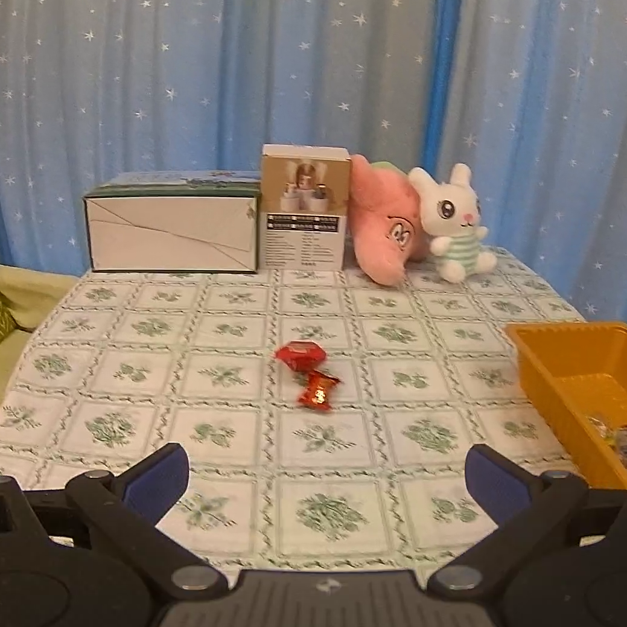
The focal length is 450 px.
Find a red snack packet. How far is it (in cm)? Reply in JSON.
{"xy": [300, 356], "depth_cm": 45.9}
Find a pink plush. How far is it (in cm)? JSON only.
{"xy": [384, 201], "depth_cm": 69.9}
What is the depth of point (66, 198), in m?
1.054
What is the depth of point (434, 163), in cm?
85.0
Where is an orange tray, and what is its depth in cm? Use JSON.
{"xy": [579, 370], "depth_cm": 51.7}
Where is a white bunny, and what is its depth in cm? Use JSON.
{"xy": [448, 207], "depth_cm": 67.0}
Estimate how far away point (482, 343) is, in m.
0.567
